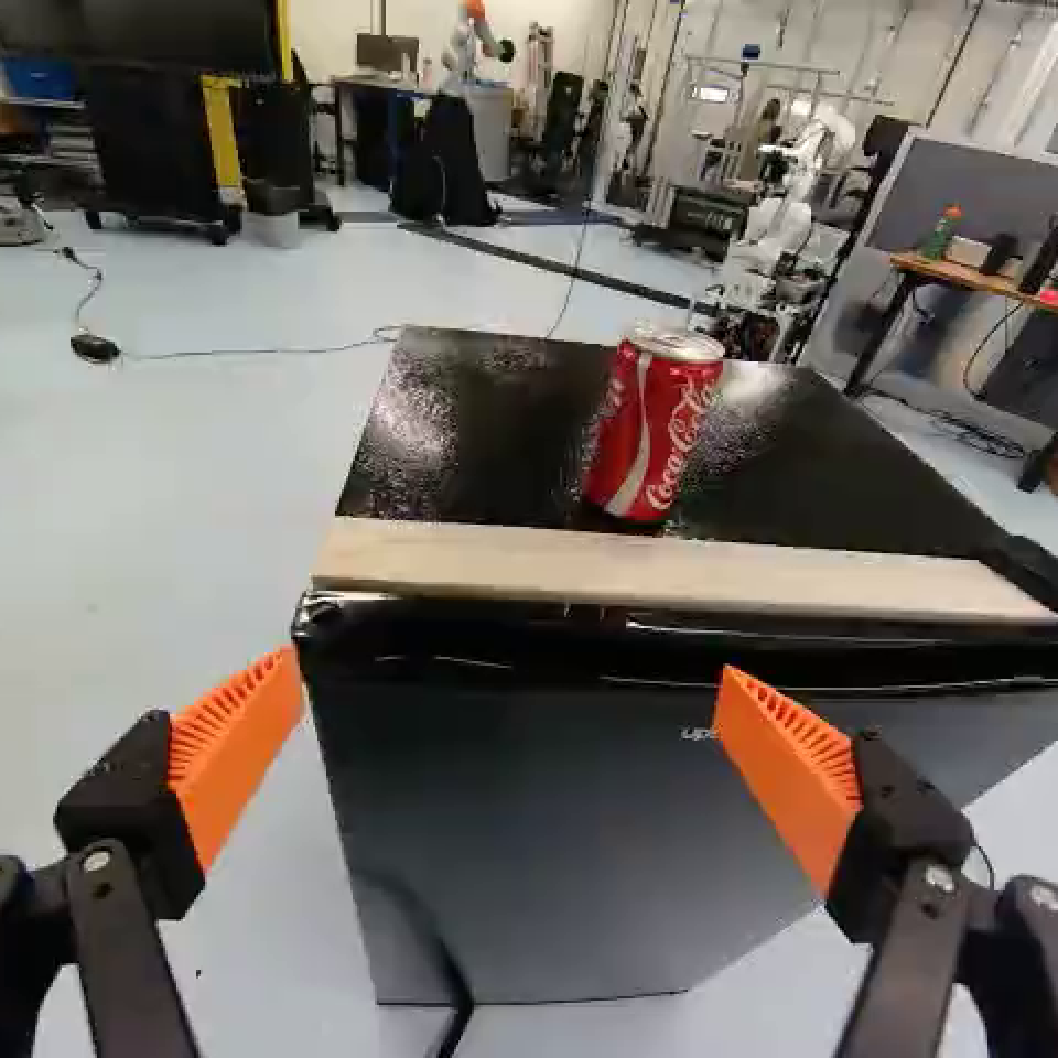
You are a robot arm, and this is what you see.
Q: Please tell me how long the pale strip is.
A: Around 43.0 cm.
Q: What distance is there between the fridge and the red can?
A: Around 26.5 cm.
Q: Does the red can or the fridge sit farther from the camera?
A: The fridge.
Q: What distance is the pale strip from the camera at?
A: Around 30.8 cm.
